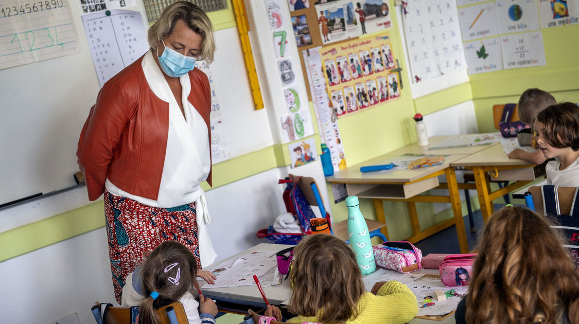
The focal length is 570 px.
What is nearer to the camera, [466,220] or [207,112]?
[207,112]

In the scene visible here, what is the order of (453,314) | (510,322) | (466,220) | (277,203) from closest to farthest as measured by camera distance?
1. (510,322)
2. (453,314)
3. (277,203)
4. (466,220)

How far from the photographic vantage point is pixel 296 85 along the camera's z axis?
12.1 ft

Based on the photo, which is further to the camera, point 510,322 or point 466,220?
point 466,220

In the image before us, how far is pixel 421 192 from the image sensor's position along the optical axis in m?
3.41

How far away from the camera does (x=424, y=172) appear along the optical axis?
334 centimetres

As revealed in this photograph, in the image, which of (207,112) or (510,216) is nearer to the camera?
(510,216)

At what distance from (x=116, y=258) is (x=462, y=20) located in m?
3.65

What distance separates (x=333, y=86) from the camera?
3980 mm

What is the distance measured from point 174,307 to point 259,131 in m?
2.02

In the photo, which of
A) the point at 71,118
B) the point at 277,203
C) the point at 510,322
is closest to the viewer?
the point at 510,322

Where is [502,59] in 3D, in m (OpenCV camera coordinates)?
(1.74, -0.84, 4.64)

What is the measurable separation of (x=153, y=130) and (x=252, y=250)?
769 mm

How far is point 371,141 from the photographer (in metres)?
4.21

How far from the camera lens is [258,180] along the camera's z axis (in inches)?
142

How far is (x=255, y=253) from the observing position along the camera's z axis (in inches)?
102

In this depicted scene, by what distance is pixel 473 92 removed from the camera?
192 inches

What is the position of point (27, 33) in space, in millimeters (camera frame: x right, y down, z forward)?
(-1262, -621, 2734)

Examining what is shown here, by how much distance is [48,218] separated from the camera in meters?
2.80

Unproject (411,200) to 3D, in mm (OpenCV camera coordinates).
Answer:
(866, 272, 4027)

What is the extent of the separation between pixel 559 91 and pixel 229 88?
101 inches

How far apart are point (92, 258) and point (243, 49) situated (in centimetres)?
152

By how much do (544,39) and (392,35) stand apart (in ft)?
3.80
